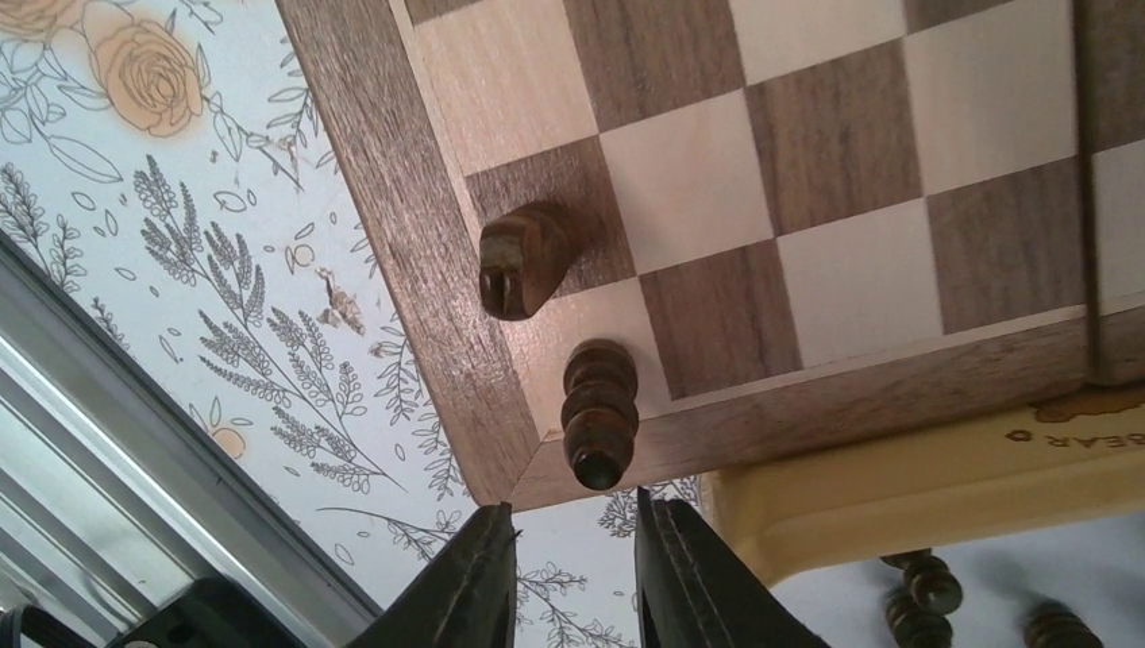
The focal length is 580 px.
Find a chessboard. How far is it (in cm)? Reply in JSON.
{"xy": [805, 158], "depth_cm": 11.6}
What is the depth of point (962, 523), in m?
0.10
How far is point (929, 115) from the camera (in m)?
0.11
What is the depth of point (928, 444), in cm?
12.9
